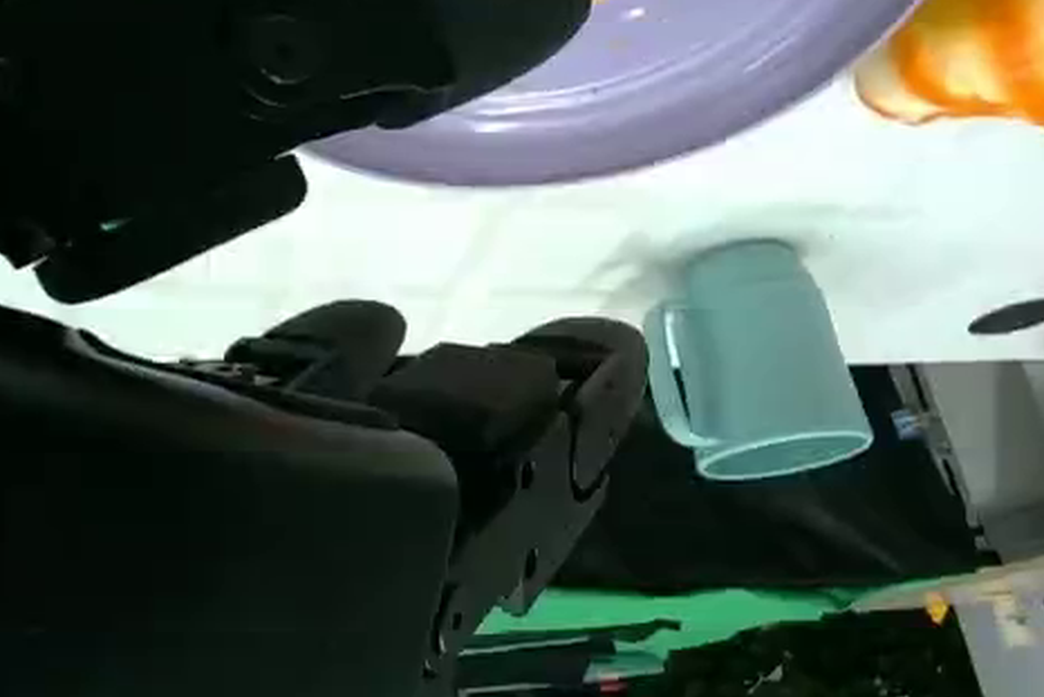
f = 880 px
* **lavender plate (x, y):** column 655, row 104
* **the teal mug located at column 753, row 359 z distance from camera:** 38 cm
